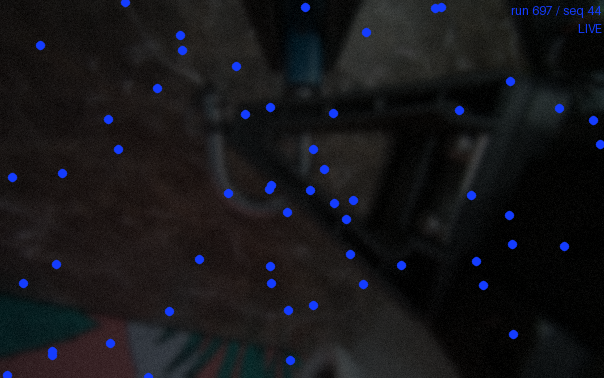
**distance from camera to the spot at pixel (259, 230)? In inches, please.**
13.6

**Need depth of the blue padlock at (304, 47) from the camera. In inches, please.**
2.8

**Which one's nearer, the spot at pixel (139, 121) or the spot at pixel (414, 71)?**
spot at pixel (139, 121)

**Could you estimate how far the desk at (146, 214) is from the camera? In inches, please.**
11.4

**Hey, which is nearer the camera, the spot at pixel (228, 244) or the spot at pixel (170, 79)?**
spot at pixel (170, 79)

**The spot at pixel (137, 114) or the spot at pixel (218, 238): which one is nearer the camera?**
spot at pixel (137, 114)

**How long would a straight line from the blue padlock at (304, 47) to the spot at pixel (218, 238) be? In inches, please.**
12.6

